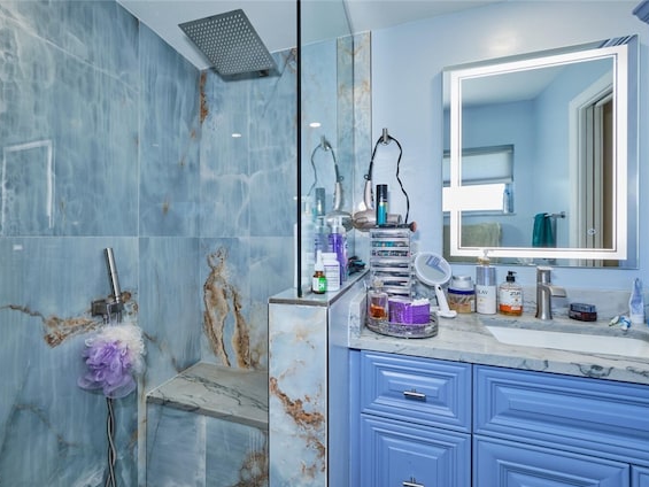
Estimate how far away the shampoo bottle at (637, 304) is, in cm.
119.9
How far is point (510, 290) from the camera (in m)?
1.33
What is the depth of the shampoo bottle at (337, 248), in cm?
114.6
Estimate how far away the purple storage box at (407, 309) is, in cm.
110.5
